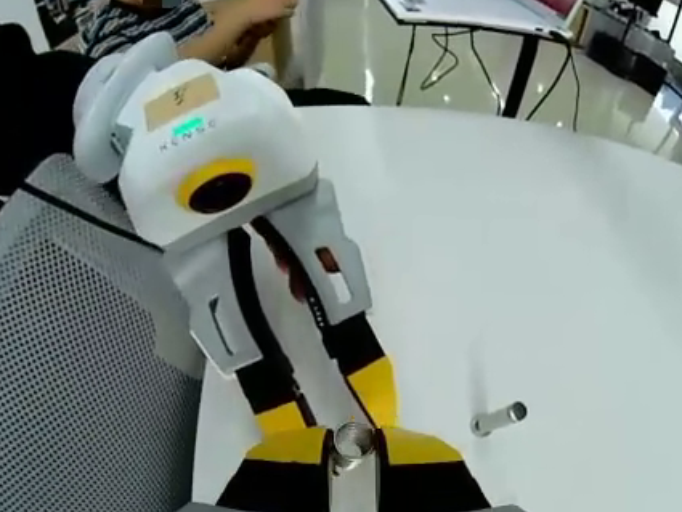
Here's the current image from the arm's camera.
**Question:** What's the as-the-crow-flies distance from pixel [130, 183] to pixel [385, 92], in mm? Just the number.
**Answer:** 2139

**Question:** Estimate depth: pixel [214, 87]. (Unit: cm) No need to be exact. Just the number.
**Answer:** 9

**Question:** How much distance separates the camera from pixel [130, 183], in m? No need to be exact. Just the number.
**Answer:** 0.09

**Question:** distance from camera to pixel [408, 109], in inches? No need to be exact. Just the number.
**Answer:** 17

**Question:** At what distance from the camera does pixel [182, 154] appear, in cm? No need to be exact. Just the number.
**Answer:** 9

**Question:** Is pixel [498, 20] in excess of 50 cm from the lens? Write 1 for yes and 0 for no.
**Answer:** 0

